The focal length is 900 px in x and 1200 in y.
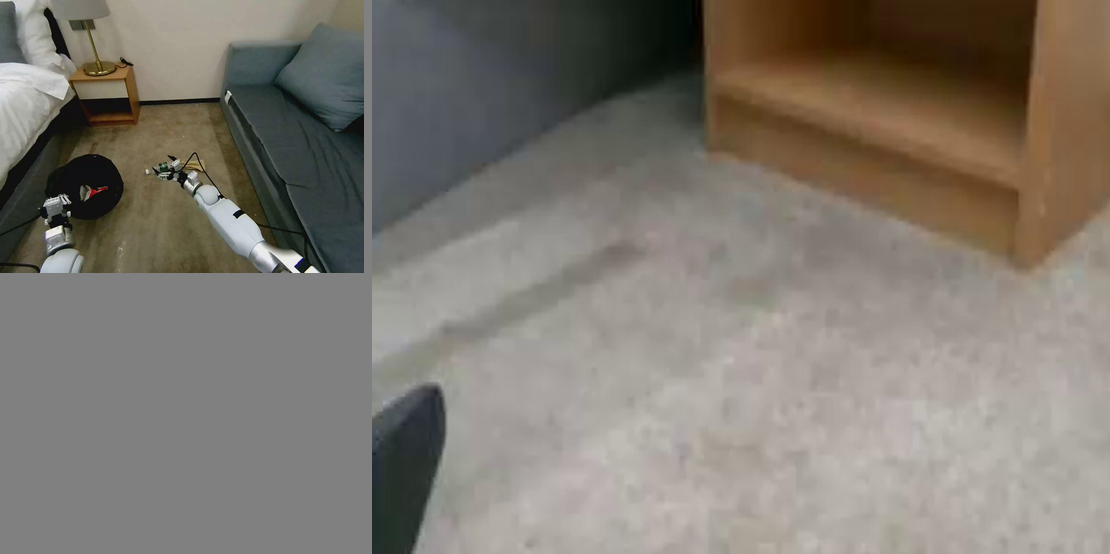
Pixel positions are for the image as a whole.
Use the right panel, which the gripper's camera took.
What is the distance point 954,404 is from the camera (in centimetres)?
64.6

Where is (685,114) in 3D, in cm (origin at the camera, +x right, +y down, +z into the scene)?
(-6.9, -15.1, 112.0)

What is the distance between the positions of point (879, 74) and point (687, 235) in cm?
29.4

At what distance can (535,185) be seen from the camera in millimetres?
960

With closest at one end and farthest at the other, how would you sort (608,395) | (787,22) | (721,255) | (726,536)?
(726,536) → (608,395) → (721,255) → (787,22)

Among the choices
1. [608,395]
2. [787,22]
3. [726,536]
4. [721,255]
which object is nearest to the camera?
[726,536]

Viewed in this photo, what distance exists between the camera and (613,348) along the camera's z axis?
71.1 centimetres

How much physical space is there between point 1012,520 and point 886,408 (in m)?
0.120

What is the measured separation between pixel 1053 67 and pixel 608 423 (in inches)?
16.95

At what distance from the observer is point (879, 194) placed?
899mm

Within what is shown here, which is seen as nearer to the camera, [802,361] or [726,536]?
[726,536]

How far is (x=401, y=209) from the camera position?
886mm

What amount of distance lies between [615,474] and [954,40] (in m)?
0.713

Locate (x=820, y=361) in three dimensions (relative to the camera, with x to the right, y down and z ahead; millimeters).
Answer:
(61, 48, 694)

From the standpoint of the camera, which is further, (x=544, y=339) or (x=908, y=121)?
(x=908, y=121)

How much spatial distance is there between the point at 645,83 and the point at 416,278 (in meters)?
0.492

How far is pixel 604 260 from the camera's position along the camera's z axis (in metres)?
0.826

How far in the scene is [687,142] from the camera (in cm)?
105.3

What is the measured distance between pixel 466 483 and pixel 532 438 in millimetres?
54

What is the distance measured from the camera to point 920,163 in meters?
0.859

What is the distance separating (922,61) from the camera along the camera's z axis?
1056 mm

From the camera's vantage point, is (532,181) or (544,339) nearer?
(544,339)

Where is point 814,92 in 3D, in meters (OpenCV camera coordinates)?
(0.079, -0.149, 0.971)
